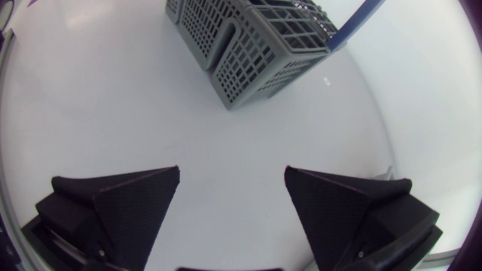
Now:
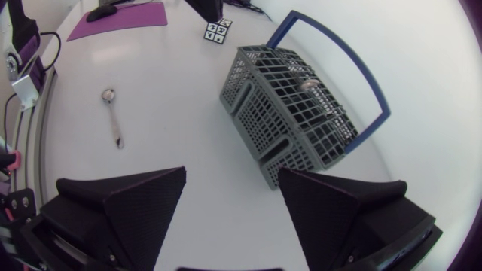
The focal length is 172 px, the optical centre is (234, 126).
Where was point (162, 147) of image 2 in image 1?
[92, 69]
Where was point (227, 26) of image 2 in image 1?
out of view
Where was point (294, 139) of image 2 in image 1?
[241, 20]
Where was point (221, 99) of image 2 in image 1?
[166, 12]
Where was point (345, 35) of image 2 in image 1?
out of view
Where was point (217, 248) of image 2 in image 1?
hidden
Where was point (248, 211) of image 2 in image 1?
[192, 139]
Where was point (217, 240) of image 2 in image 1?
hidden
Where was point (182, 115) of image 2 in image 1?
[119, 33]
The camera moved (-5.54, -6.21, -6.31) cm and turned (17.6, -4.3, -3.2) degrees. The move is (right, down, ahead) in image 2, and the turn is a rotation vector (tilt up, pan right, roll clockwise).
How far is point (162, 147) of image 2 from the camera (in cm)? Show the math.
Match in image 1: (92, 69)
Lens distortion: too large to triangulate
Depth ≈ 24.7 cm
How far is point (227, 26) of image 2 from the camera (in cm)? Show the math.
Match in image 1: out of view, so can't triangulate
Depth ≈ 41.0 cm
